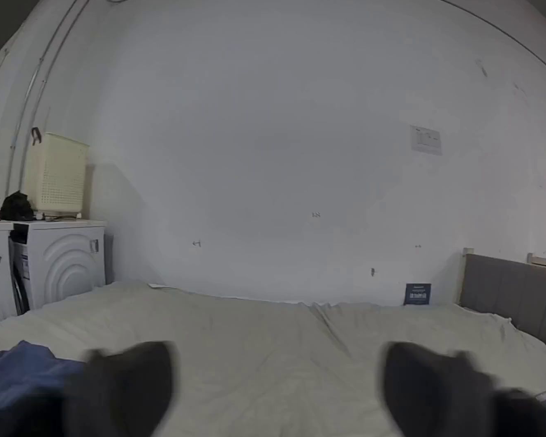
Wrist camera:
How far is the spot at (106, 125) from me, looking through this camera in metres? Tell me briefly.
The spot at (106, 125) lies at roughly 1.36 meters from the camera.
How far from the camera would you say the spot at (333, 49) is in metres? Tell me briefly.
Seen from the camera, the spot at (333, 49) lies at a depth of 1.24 meters.
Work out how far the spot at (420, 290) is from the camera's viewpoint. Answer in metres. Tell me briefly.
The distance from the camera to the spot at (420, 290) is 1.14 meters.
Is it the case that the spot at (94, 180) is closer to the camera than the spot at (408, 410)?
no
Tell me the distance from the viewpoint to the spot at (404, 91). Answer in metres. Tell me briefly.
Seen from the camera, the spot at (404, 91) lies at a depth of 1.19 meters.
